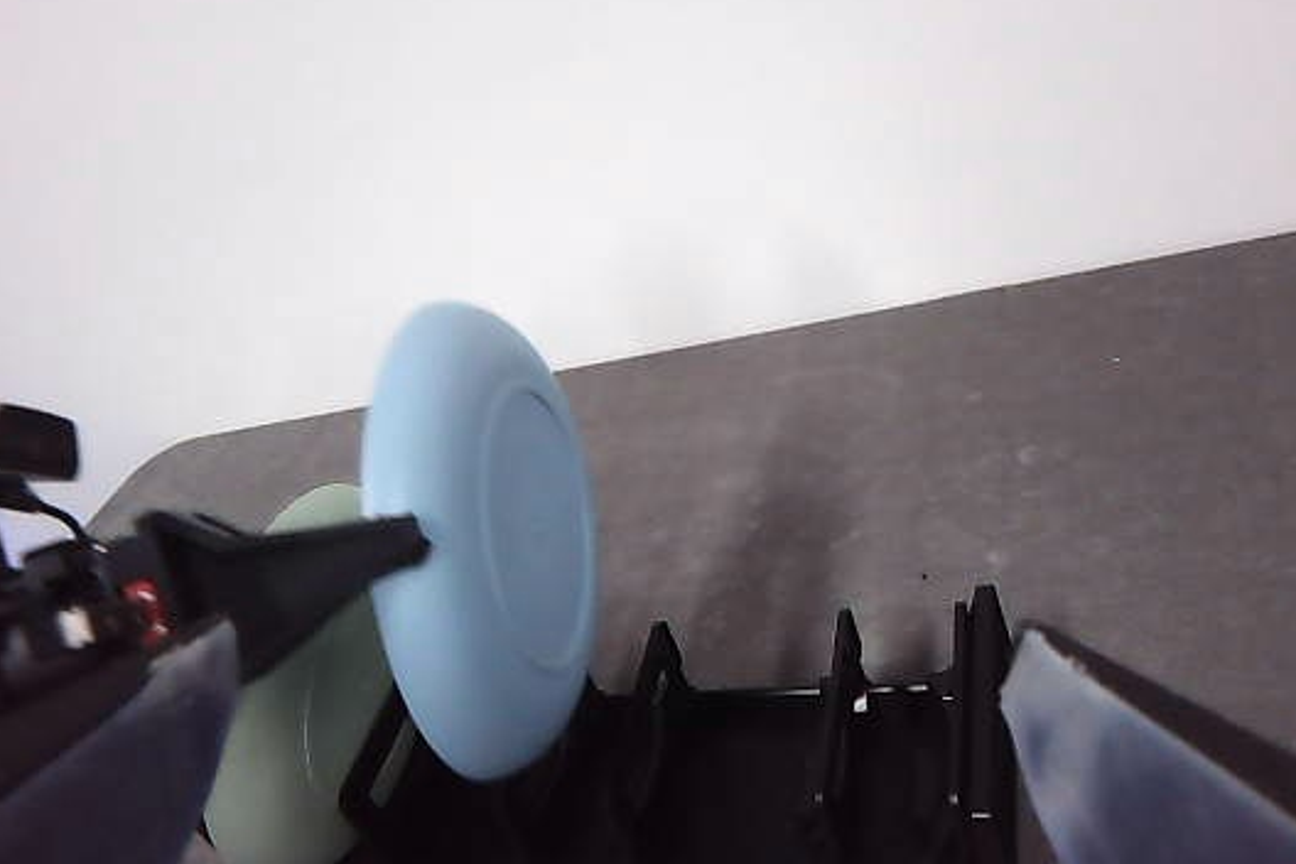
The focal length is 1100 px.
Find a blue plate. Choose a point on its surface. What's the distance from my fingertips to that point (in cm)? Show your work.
Where the fingertips would meet: pixel (627, 644), depth ≈ 13.4 cm
Blue plate: pixel (470, 435), depth ≈ 41.8 cm
Ahead = object depth - fingertip depth = 41.8 - 13.4 = 28.4 cm
Right of the fingertips ≈ -6.0 cm
Down from the fingertips ≈ -2.4 cm
Distance = sqrt(ahead^2 + right^2 + down^2) = sqrt(28.4^2 + (-6.0)^2 + (-2.4)^2) = 29.1 cm
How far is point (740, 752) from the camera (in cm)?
55.2
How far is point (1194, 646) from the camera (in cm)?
51.9
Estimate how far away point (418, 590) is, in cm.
39.2
